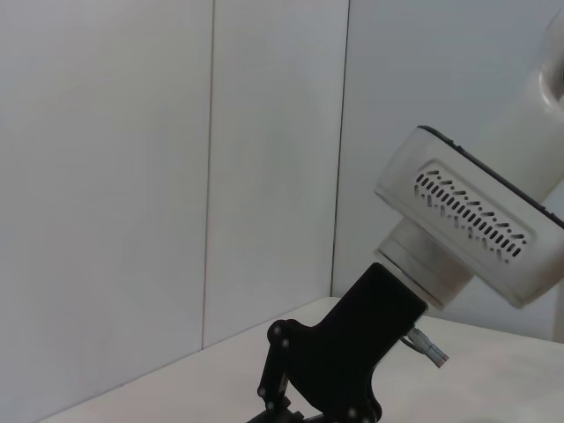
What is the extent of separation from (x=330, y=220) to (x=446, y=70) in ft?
1.106

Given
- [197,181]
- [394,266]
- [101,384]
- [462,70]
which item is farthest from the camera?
[462,70]

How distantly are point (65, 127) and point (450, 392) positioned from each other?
0.530 metres

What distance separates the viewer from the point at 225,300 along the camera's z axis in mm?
765

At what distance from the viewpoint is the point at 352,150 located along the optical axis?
1025 mm

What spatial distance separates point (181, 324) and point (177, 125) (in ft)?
0.831

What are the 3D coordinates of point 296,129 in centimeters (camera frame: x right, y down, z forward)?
(3.4, -14.0, 89.1)

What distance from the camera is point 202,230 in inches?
27.83

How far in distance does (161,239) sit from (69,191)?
0.144 meters

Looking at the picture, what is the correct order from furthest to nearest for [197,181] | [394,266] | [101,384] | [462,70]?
1. [462,70]
2. [197,181]
3. [101,384]
4. [394,266]

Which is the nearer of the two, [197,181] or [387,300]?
[387,300]

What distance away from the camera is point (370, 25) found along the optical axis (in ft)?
3.259

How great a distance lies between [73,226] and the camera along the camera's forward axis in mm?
534

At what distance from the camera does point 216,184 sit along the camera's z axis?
2.365 ft

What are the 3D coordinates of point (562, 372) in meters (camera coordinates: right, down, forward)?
(0.395, 0.219, 0.746)

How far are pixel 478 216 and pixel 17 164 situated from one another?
385 mm

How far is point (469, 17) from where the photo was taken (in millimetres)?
912

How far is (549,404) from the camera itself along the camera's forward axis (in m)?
0.642

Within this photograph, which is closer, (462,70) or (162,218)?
(162,218)

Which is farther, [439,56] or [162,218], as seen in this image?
[439,56]

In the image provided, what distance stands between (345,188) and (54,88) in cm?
63.8

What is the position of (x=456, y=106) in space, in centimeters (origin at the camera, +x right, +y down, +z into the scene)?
(31.1, -18.6, 93.0)

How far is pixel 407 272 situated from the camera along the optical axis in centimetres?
34.5
